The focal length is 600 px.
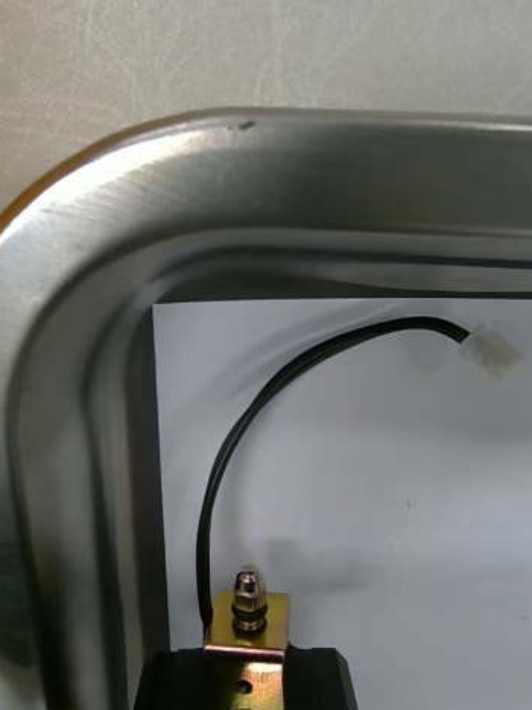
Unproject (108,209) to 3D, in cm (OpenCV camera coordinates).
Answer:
(-1.7, -1.5, 6.4)

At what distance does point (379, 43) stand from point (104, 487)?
78 millimetres

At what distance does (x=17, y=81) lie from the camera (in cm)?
8.8

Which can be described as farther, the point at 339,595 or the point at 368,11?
the point at 339,595

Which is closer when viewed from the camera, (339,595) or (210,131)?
(210,131)

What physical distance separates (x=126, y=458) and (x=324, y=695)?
4.7cm

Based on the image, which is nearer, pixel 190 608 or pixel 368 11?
pixel 368 11

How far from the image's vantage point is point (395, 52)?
0.293 feet

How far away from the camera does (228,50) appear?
88 mm

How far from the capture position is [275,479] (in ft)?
0.348

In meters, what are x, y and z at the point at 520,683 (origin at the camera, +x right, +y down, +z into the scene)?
(0.054, 0.070, 0.125)

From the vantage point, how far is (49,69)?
0.287 ft

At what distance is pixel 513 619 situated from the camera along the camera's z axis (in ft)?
0.391

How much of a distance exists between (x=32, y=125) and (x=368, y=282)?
0.056 meters

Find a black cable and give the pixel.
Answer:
(225, 446)

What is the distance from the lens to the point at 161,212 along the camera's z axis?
0.064 metres

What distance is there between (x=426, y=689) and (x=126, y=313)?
101mm

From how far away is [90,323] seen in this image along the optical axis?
7.7 centimetres
